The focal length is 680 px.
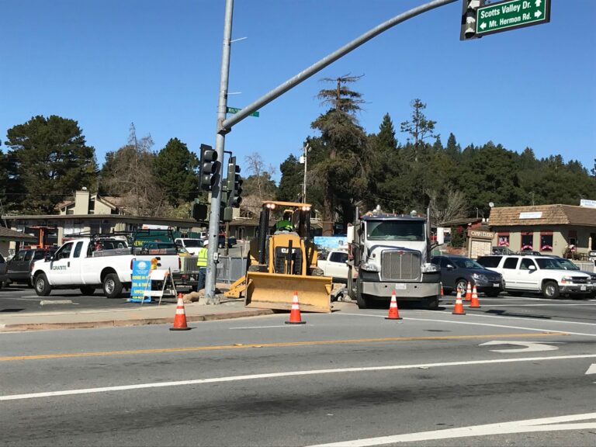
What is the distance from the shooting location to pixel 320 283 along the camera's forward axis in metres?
19.4

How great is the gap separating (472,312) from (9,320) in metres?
13.0

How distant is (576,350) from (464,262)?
18.1 meters

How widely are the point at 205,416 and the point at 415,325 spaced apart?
32.2 feet

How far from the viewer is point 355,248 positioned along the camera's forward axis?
72.2ft

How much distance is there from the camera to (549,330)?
15992 millimetres

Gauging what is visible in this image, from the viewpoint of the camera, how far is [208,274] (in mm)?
20234

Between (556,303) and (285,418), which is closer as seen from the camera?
(285,418)

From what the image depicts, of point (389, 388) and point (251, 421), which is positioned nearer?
point (251, 421)

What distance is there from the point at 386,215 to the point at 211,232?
606cm

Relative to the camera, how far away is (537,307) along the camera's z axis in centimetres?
2383

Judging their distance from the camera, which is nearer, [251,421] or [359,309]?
[251,421]

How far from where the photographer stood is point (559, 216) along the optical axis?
51250mm

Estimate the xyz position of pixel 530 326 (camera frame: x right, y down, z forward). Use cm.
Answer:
(572, 253, 1662)

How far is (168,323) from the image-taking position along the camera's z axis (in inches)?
629

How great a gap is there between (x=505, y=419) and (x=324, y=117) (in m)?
58.6

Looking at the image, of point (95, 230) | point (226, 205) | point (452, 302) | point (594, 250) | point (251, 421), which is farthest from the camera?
point (95, 230)

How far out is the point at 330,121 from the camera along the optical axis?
202 feet

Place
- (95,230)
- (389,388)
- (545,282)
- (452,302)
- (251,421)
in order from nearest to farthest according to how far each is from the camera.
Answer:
(251,421) < (389,388) < (452,302) < (545,282) < (95,230)

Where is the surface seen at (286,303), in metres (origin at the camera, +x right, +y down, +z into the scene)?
(-0.33, 2.30, 19.55)

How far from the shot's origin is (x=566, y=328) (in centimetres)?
1661

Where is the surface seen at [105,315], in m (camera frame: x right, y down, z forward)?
(-4.74, 2.27, 16.69)

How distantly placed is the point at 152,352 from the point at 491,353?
5.78 meters
